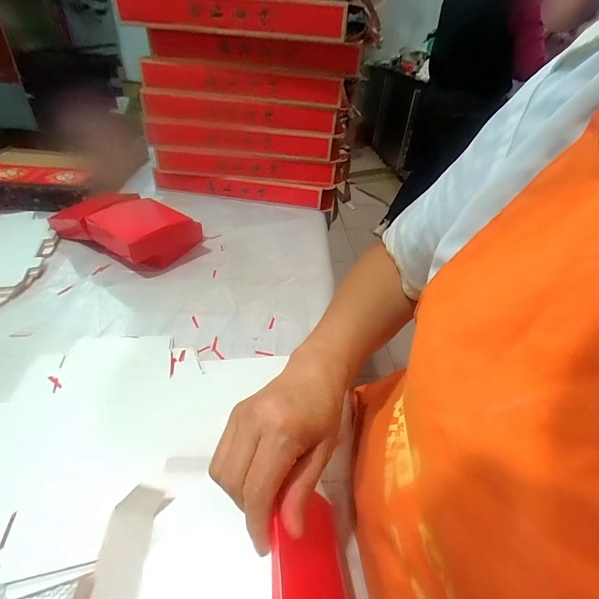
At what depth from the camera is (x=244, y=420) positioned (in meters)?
0.24

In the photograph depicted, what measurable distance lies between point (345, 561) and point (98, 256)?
0.62 m

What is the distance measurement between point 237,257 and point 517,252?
1.803ft

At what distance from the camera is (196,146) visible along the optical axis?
0.80 m

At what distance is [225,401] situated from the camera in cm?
42.1

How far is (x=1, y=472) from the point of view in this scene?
337mm

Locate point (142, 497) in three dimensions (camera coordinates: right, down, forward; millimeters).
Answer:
(-143, 180, 320)

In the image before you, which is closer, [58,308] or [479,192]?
[479,192]

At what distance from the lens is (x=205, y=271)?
0.63 metres

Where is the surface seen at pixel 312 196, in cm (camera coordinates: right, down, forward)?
(3.2, -25.6, 87.0)

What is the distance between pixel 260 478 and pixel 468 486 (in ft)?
0.40

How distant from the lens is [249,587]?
0.997 feet

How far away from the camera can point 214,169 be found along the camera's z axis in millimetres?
833

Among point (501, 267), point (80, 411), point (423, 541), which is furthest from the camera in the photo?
point (80, 411)

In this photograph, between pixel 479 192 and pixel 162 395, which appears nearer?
pixel 479 192

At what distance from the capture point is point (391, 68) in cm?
206.7

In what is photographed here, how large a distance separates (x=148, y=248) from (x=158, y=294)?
0.08 meters

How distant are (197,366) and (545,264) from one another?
0.40m

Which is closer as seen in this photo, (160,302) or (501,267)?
(501,267)

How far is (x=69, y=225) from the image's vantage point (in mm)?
648

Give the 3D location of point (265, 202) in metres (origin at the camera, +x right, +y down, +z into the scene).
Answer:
(-0.085, -0.245, 0.884)

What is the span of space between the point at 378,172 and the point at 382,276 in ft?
7.22

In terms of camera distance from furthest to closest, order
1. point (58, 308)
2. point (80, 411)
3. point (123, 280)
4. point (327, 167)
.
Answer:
1. point (327, 167)
2. point (123, 280)
3. point (58, 308)
4. point (80, 411)
